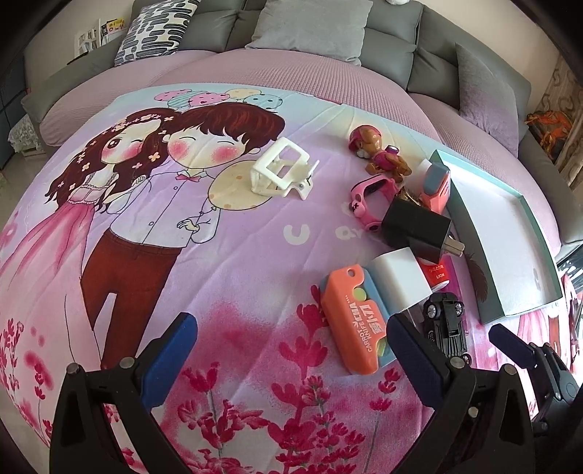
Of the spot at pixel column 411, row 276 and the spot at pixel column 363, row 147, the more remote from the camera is the spot at pixel column 363, row 147.
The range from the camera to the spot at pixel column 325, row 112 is 28.0cm.
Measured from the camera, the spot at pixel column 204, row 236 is 15.9cm away.
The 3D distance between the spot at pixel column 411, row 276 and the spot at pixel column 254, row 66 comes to 55.4cm.
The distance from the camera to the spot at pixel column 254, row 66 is 39.8cm.
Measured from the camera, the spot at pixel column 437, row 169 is 15.6cm away.
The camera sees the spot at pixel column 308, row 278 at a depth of 15.4cm.
